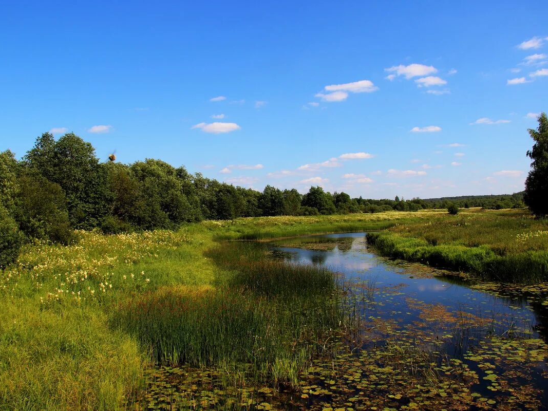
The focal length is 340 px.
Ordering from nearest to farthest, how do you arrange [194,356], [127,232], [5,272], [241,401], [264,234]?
[241,401]
[194,356]
[5,272]
[127,232]
[264,234]

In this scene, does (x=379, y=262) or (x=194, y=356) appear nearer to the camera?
(x=194, y=356)

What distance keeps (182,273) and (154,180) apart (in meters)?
38.1

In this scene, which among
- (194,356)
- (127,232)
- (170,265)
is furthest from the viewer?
(127,232)

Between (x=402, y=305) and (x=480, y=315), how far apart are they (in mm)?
2357

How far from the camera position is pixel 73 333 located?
7.26m

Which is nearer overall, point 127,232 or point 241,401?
point 241,401

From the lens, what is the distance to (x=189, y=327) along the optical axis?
7.83 m

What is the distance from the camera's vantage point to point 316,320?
394 inches

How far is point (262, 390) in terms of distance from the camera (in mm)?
6229

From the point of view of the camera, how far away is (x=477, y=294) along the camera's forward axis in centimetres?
1335

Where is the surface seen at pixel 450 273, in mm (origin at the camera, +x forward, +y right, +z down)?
(17782, 9011, 3470)

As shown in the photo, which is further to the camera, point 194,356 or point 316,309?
point 316,309

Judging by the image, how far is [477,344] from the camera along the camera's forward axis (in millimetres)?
8218

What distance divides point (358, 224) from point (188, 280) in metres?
46.9

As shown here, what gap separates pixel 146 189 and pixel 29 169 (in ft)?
33.6

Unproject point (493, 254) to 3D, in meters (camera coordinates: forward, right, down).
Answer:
(16.99, 10.69, 2.40)

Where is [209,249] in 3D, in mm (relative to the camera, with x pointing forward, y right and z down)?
(24674, -4697, 3225)

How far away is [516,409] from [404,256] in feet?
60.8

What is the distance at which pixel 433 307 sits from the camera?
1167 cm

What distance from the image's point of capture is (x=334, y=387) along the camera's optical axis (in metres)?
6.41

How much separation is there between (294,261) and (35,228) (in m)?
14.9

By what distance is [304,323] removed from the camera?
32.1 feet
